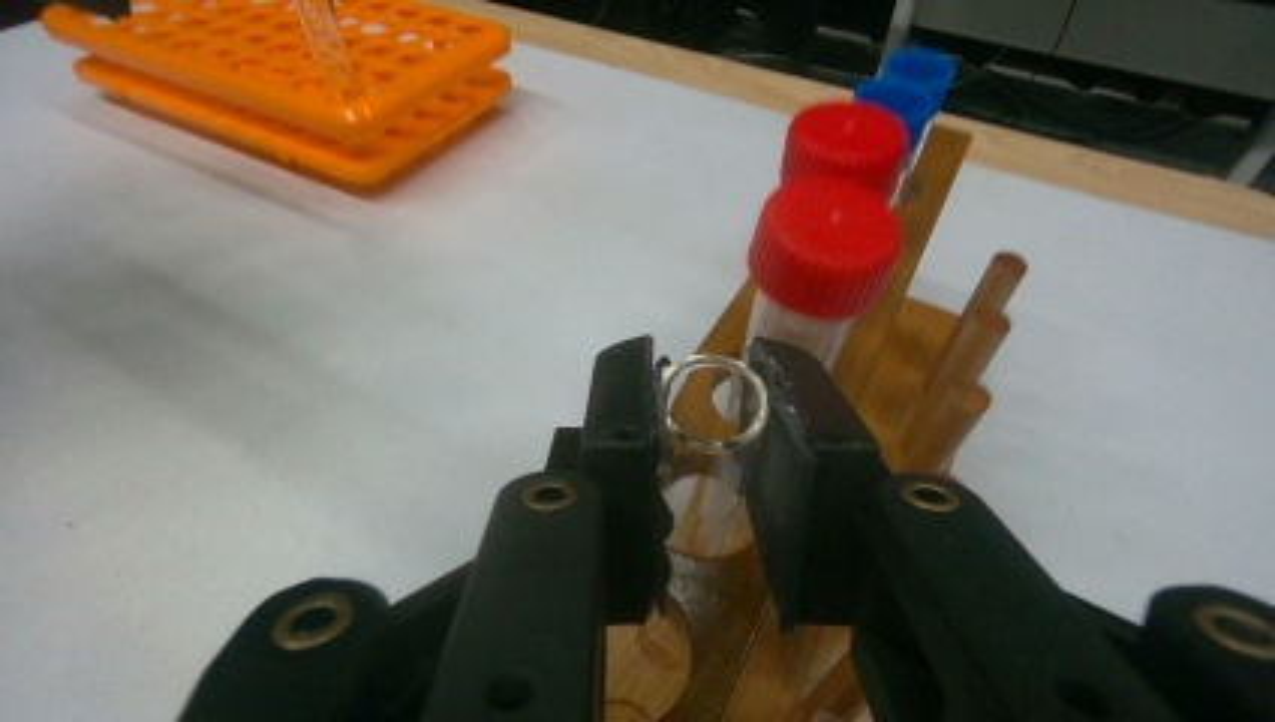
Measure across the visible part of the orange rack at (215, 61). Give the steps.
Actual size ~ 23.0 cm
Edges: (106, 93), (506, 93)
Apparent size = 506 - 106 = 400 px
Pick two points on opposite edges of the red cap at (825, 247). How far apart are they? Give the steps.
Actual size ~ 1.9 cm
Edges: (757, 225), (889, 269)
Apparent size = sqrt((889 - 757)**2 + (269 - 225)**2) = 139 px
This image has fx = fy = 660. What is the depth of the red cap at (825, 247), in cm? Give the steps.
Distance = focal length * actual size / apparent size = 660 * 1.9 / 139 = 9.0 cm
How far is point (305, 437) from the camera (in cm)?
22.6
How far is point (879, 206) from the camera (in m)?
0.10
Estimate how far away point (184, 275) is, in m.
0.28
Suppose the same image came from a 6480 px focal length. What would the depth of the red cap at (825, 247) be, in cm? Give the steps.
Distance = focal length * actual size / apparent size = 6480 * 1.9 / 139 = 88.6 cm
